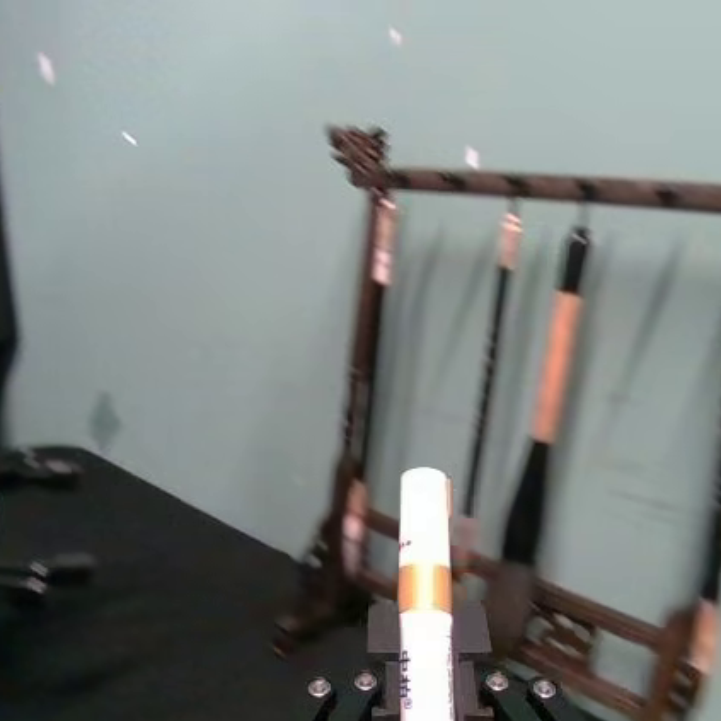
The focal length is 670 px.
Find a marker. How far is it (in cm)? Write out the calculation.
Location: (426, 708)
Opposite edges: (399, 613), (450, 612)
Span in the image = sqrt((450 - 399)**2 + (613 - 612)**2) = 51 px
True span ~ 1.2 cm
Distance = focal length * true span / span in the image = 670 * 1.2 / 51 = 15.8 cm
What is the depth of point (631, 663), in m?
0.426
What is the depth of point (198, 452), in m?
0.691
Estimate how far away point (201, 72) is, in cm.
61.7
